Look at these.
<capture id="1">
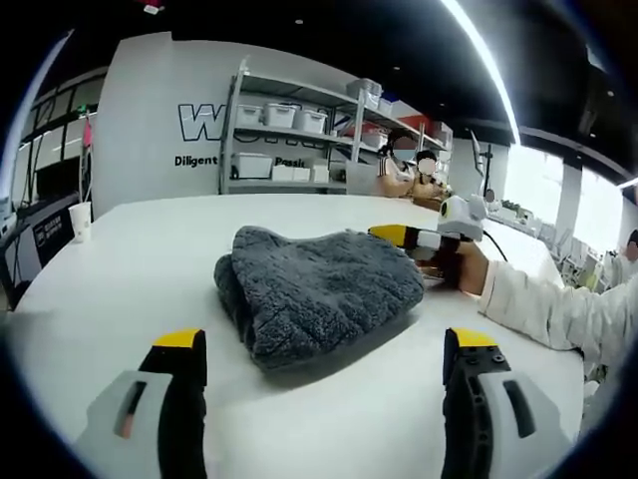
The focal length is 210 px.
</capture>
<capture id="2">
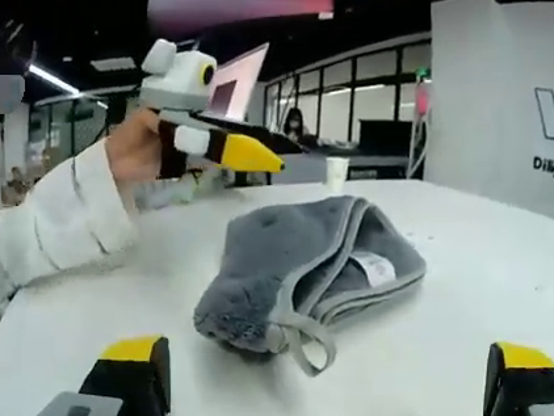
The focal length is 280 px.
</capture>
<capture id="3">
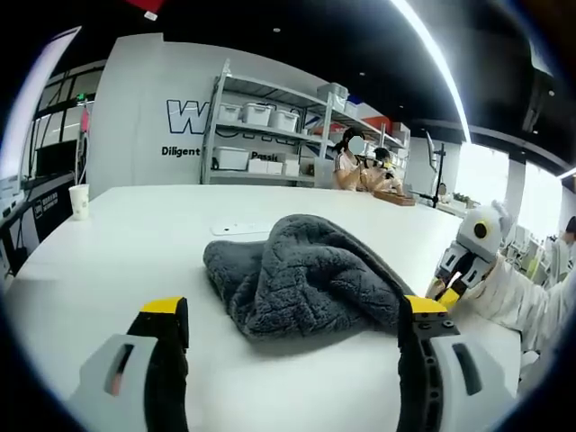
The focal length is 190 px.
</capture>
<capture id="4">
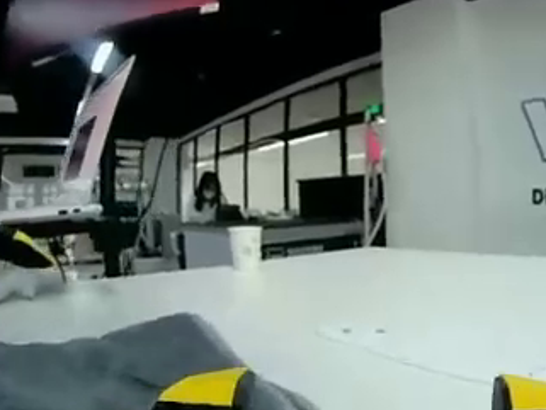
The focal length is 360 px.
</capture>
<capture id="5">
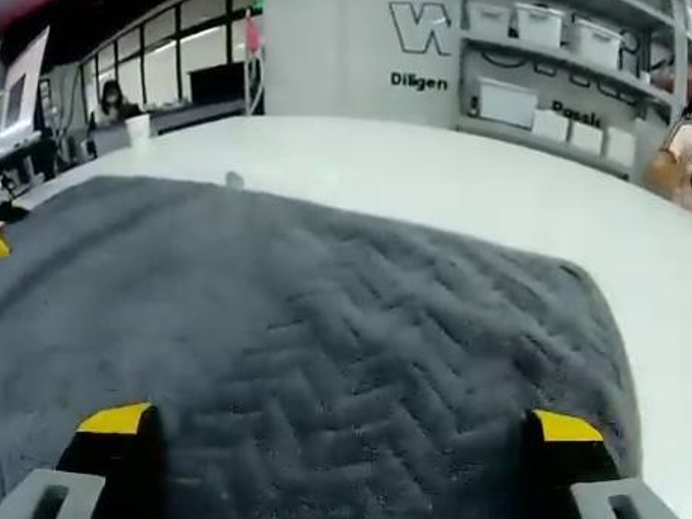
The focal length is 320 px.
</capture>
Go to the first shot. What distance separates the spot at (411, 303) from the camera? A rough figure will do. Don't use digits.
nineteen centimetres
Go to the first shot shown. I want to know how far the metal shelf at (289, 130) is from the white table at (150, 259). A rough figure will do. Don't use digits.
two hundred one centimetres
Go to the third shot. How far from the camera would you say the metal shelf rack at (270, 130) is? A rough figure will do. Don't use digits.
two hundred four centimetres
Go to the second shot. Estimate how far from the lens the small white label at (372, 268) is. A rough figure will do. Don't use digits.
twenty-two centimetres
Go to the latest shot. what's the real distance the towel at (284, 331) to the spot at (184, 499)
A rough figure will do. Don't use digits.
nine centimetres
